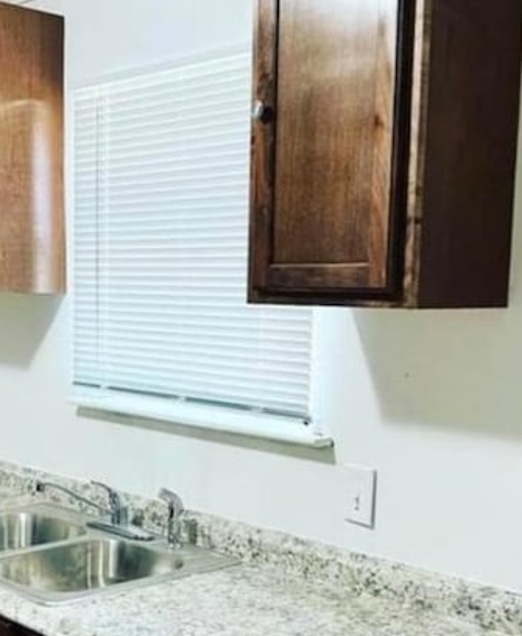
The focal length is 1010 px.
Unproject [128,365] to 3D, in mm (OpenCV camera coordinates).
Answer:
(-361, 130, 2723)

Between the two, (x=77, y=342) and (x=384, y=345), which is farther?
(x=77, y=342)

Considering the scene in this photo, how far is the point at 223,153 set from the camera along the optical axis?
2441 millimetres

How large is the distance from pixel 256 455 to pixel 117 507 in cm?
48

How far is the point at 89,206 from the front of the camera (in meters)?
2.82

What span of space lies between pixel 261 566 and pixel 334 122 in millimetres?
1051

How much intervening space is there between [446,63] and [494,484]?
2.53 ft

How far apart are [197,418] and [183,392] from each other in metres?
0.13

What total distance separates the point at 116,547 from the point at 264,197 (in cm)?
107

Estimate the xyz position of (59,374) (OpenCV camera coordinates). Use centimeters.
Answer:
(-59, 17, 294)

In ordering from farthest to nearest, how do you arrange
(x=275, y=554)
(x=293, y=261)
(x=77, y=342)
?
(x=77, y=342), (x=275, y=554), (x=293, y=261)

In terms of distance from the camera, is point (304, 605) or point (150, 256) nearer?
point (304, 605)

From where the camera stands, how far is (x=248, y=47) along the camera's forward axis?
2.36m

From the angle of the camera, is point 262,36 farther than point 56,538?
No

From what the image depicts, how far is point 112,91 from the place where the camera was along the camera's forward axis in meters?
2.74

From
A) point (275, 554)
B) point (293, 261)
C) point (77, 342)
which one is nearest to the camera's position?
point (293, 261)

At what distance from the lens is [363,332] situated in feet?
7.07

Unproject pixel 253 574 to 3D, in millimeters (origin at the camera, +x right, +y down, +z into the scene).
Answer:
(-17, 578, 2235)

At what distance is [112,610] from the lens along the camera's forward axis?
1.91 meters

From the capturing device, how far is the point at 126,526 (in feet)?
8.54

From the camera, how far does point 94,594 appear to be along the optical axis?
200cm

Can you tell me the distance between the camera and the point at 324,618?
6.35 ft

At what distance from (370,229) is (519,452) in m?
0.52
